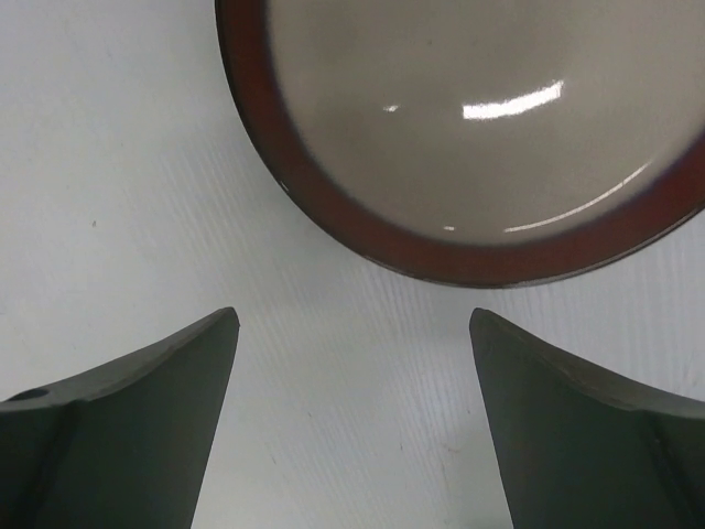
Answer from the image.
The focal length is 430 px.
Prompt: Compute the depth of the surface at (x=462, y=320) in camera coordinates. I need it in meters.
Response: 0.214 m

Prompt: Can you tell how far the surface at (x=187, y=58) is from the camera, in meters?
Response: 0.187 m

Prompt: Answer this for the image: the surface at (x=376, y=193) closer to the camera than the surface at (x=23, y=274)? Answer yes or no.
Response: yes

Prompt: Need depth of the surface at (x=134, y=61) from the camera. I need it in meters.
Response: 0.191 m

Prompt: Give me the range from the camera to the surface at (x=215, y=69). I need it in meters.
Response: 0.187 m

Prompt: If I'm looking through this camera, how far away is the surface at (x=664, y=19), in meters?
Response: 0.158 m

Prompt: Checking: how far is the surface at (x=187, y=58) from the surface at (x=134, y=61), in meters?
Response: 0.026 m

